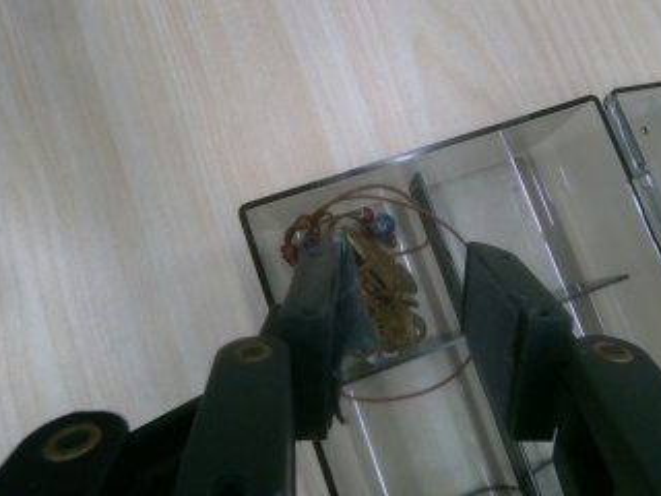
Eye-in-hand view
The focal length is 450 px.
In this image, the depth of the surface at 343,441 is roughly 170 mm.
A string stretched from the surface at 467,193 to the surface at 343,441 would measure 110 mm.
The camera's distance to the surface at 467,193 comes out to 182 mm.
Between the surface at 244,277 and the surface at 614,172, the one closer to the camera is the surface at 614,172.
